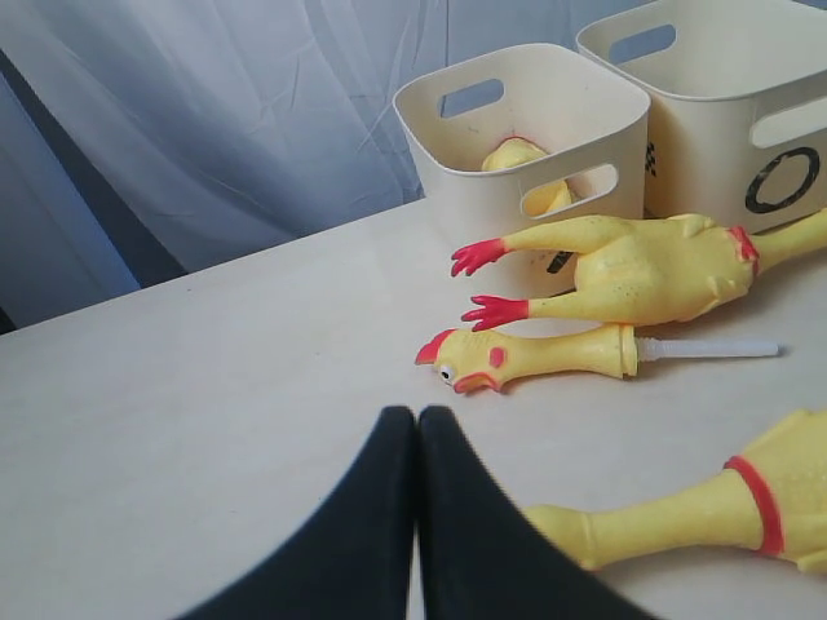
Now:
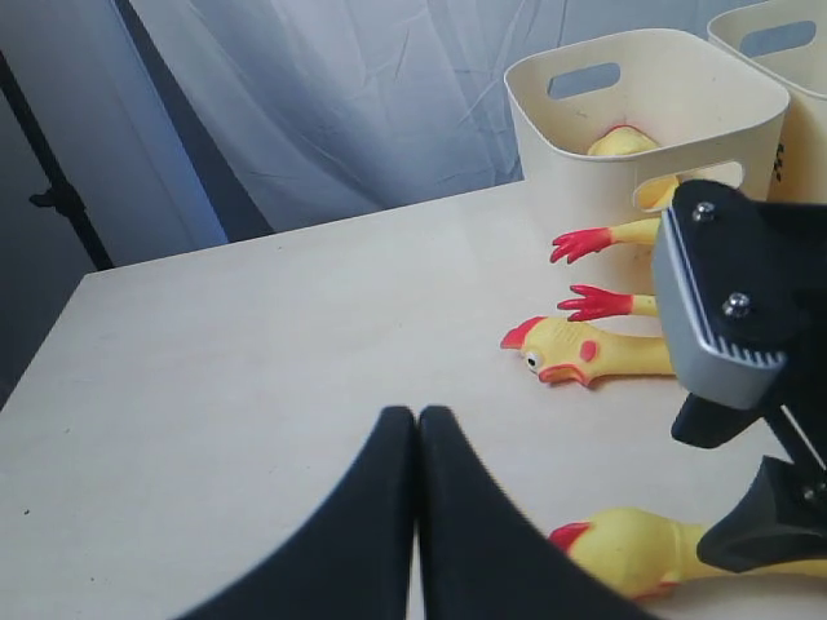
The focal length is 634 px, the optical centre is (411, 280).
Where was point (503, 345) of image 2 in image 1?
[417, 361]
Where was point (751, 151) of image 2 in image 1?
[621, 154]
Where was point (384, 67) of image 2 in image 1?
[279, 99]
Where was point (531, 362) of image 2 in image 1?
[445, 375]
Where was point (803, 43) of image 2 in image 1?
[665, 46]
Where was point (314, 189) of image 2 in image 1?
[224, 224]
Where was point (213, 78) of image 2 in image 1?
[104, 123]
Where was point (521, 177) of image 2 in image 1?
[423, 195]
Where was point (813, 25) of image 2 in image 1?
[672, 28]
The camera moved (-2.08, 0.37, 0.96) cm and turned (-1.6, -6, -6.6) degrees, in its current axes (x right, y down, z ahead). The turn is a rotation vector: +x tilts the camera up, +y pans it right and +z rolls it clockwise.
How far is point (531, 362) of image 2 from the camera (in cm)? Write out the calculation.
Match in image 1: (445, 375)
Lens distortion: small
Corrected for the turn = (445, 375) rotated by (1.6, 6, 6.6) degrees = (502, 365)
Shift in x = 502 − 531 = -29 px
Pixels from centre = 502 − 411 = 91 px
Depth = (focal length × move right − pixels from centre × move ahead) / shift = (634 × (-2.08) − 91 × 0.96) / (-29) = (-1318.72 − 87.36) / (-29) = -1406.08 / (-29) = 48.5 cm
